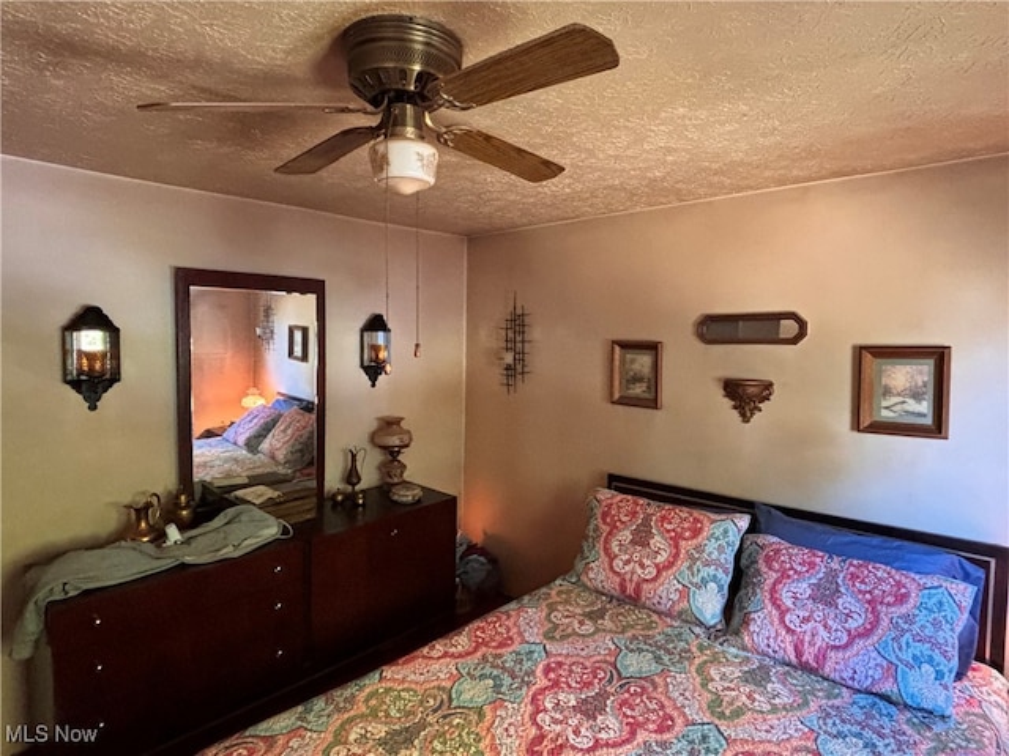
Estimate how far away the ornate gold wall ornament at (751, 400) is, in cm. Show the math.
Endpoints: (721, 389), (774, 389)
True span ≈ 23.2 cm
Span in pixels = 774 - 721 = 53 px
Focal length ≈ 590 px
Distance from the camera = focal length × true span / span in pixels = 590 × 23.2 / 53 = 258.3 cm
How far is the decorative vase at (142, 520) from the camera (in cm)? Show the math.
Endpoints: (142, 491), (142, 542)
True span ≈ 20.9 cm
Span in pixels = 542 - 491 = 51 px
Distance from the camera = focal length × true span / span in pixels = 590 × 20.9 / 51 = 241.8 cm
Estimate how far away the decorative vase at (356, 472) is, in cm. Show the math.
Endpoints: (356, 446), (353, 492)
True span ≈ 25.5 cm
Span in pixels = √((356 - 353)² + (492 - 446)²) = 46 px
Distance from the camera = focal length × true span / span in pixels = 590 × 25.5 / 46 = 327.1 cm
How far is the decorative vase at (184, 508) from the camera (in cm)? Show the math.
Endpoints: (183, 489), (181, 528)
True span ≈ 17.0 cm
Span in pixels = √((183 - 181)² + (528 - 489)²) = 39 px
Distance from the camera = focal length × true span / span in pixels = 590 × 17.0 / 39 = 257.2 cm
